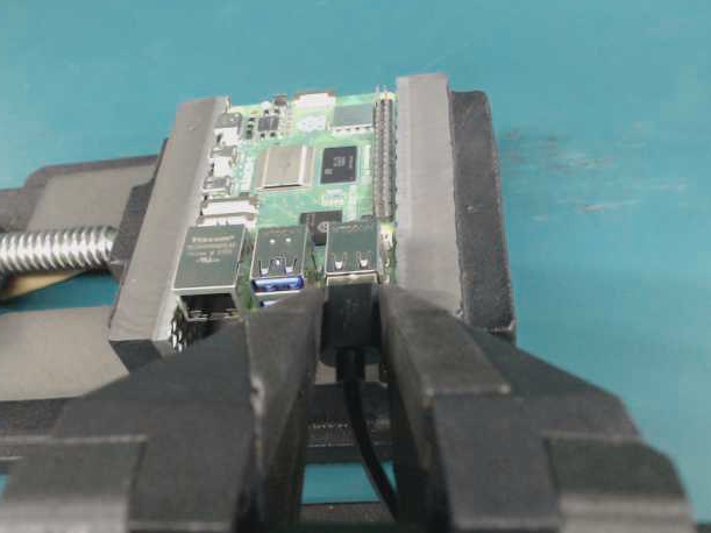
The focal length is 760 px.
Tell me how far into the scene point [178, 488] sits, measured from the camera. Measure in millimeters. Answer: 71 millimeters
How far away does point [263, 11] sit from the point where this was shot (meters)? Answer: 0.427 meters
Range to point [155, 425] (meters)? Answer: 0.080 meters
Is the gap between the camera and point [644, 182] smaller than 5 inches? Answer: No
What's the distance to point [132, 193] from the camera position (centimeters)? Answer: 24.4 centimeters
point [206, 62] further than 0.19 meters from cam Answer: Yes
